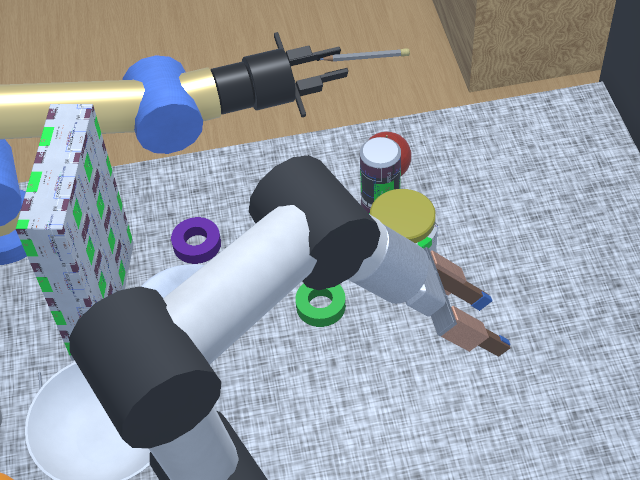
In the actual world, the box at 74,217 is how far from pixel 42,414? approximately 26 centimeters
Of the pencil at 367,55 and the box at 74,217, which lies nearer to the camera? the box
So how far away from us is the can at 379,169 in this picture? approximately 139 centimeters
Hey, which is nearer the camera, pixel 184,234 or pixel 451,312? pixel 451,312
